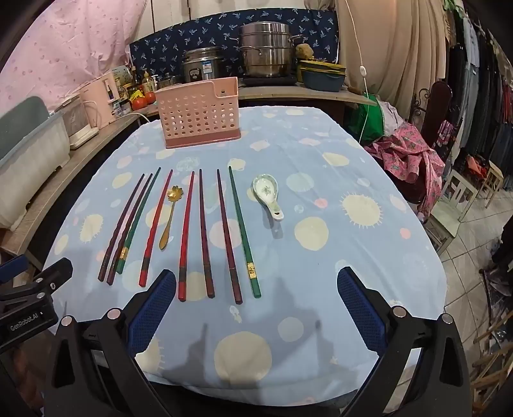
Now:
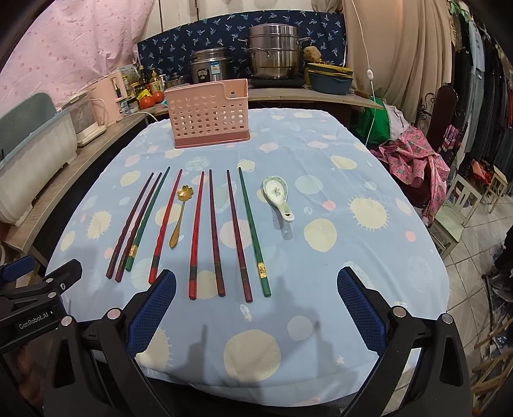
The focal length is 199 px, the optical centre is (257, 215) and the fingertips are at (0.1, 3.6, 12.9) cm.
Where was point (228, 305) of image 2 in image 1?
[218, 307]
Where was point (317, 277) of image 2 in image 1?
[311, 277]
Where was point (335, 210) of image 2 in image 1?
[326, 208]
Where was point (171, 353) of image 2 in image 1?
[162, 355]
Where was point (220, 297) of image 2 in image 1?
[210, 298]
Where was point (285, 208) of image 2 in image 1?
[274, 207]
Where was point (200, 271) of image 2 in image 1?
[190, 273]
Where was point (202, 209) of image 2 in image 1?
[191, 210]
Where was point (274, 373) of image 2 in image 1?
[267, 374]
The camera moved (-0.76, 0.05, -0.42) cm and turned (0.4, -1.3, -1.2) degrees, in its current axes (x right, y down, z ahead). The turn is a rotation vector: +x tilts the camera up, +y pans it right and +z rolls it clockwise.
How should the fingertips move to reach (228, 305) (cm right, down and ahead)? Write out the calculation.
Match in image 1: (218, 307)
Lens distortion: small
Without the rotation = (218, 307) rotated by (-0.4, 1.3, 1.2) degrees = (221, 308)
Parallax in x = 221 - 228 = -7 px, too small to triangulate
Depth ≈ 18.7 cm
Right of the camera ≈ -3.0 cm
Down from the camera ≈ 9.2 cm
From the fingertips = (right, down, depth) - fingertips = (-3.0, 9.2, 18.7) - (0.1, 3.6, 12.9) = (-3.1, 5.6, 5.8) cm
If I closed now, would that point be between the fingertips? no
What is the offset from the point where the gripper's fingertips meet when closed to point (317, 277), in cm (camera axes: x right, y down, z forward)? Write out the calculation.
Match in image 1: (311, 277)
Lens distortion: small
Without the rotation = (311, 277) rotated by (-0.4, 1.3, 1.2) degrees = (315, 280)
Parallax in y = 280 - 277 = 3 px, too small to triangulate
Depth ≈ 20.5 cm
Right of the camera ≈ 6.6 cm
Down from the camera ≈ 6.8 cm
From the fingertips = (right, down, depth) - fingertips = (6.6, 6.8, 20.5) - (0.1, 3.6, 12.9) = (6.5, 3.2, 7.6) cm
If I closed now, would that point be between the fingertips? no
